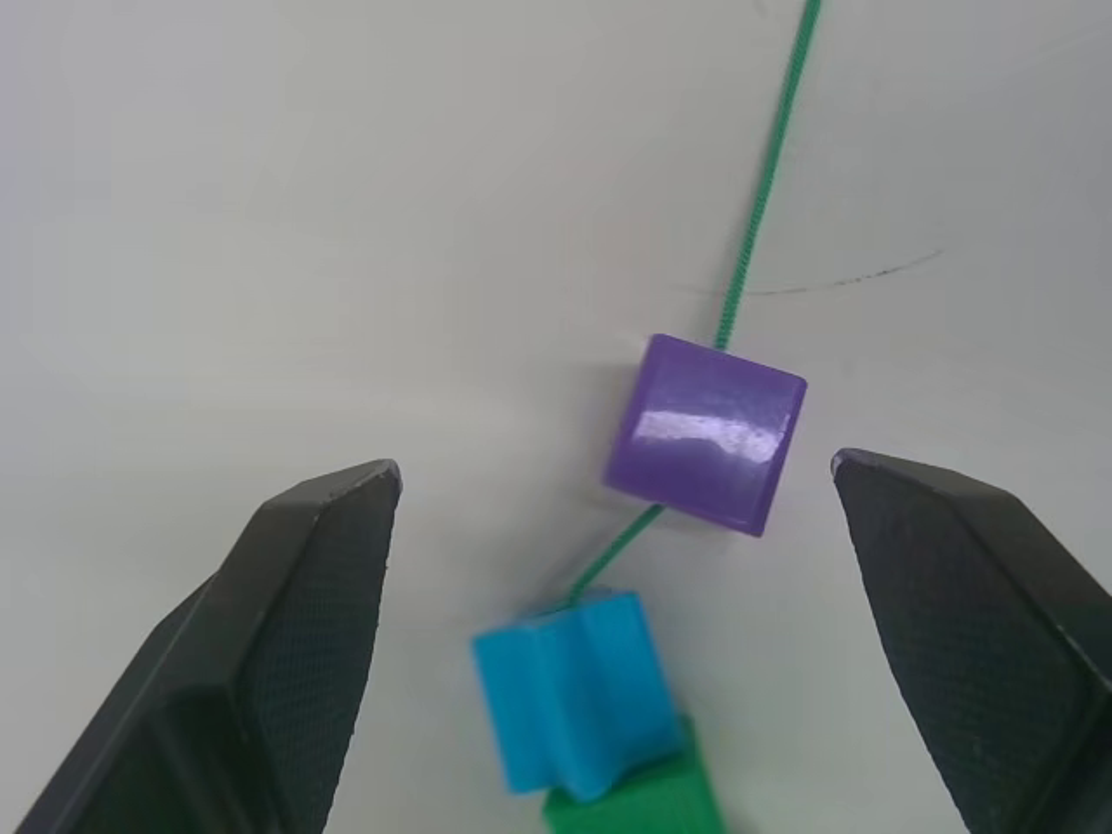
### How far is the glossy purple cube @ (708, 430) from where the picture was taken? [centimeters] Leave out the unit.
12.0

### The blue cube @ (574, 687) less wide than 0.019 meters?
No.

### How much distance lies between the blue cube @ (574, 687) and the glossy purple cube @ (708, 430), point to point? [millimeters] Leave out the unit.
54

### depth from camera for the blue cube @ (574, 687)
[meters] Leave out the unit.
0.127

